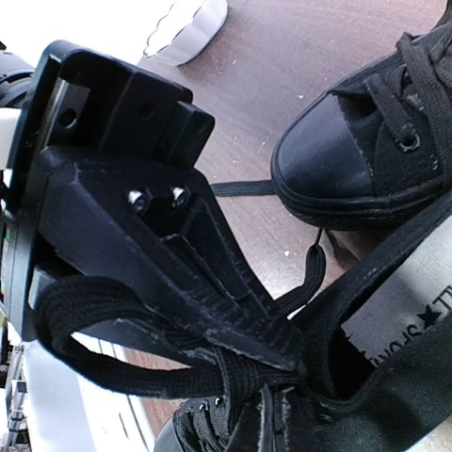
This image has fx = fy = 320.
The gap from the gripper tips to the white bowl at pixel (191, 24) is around 38.2 centimeters.
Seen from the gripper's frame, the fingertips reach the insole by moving 6.1 centimeters right, 1.5 centimeters up and 3.4 centimeters forward.
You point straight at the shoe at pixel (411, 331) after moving 5.6 centimeters right and 0.0 centimeters up.
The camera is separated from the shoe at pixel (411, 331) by 11.6 centimeters.
